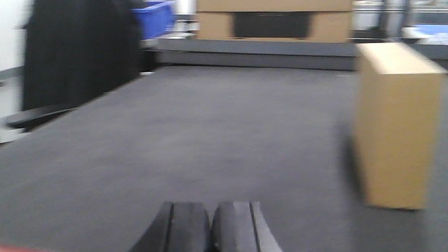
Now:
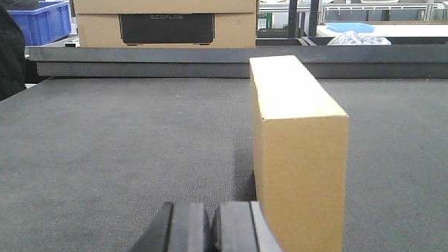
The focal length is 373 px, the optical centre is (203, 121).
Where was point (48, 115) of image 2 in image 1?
[181, 90]
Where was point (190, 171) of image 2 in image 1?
[304, 131]
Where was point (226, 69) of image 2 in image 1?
[321, 61]
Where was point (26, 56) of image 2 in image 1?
[149, 46]
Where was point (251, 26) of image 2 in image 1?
[345, 23]
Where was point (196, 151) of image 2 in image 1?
[306, 119]
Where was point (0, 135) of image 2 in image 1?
[151, 100]
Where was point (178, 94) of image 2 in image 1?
[280, 79]
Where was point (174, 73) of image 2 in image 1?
[274, 63]
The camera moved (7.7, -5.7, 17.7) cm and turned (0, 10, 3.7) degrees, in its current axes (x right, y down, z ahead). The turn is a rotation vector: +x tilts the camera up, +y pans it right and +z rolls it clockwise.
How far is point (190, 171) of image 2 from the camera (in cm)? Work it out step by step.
In image 1: (304, 131)
Lens distortion: small
Corrected for the turn = (304, 131) rotated by (0, -10, -3.7) degrees = (237, 126)
Parallax in x = 237 - 190 = 47 px
Pixels from centre = 237 - 203 = 34 px
Depth = (focal length · move right - pixels from centre · move ahead) / parallax = (373 · 7.7 - 34 · 17.7) / 47 = (2872.1 - 601.8) / 47 = 2270.3 / 47 = 48.3 cm
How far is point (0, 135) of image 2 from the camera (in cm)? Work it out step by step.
In image 1: (151, 100)
Lens distortion: small
Corrected for the turn = (151, 100) rotated by (0, -10, -3.7) degrees = (81, 105)
Parallax in x = 81 - 0 = 81 px
Pixels from centre = 81 - 203 = -122 px
Depth = (focal length · move right - pixels from centre · move ahead) / parallax = (373 · 7.7 - (-122) · 17.7) / 81 = (2872.1 - (-2159.4)) / 81 = 5031.5 / 81 = 62.1 cm
